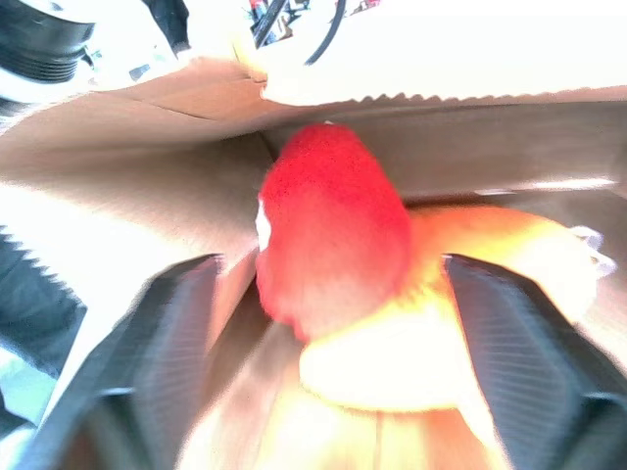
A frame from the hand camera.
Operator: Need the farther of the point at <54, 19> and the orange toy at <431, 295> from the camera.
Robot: The point at <54, 19> is more distant.
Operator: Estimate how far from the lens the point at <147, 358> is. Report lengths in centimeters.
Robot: It's about 6.2 cm away.
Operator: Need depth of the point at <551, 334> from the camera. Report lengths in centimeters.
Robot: Roughly 6.5 cm from the viewpoint.
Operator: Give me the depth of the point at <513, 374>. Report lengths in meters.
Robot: Looks like 0.072 m.
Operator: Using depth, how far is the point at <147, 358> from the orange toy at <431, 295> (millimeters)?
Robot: Around 91 mm.
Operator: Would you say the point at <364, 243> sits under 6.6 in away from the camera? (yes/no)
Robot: yes
